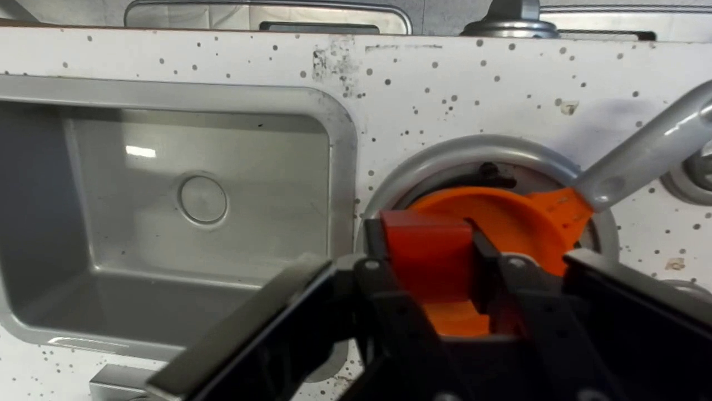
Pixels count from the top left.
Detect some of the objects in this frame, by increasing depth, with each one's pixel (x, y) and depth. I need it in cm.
orange pan: [542, 226]; 18.0 cm
gray sink: [135, 218]; 33.5 cm

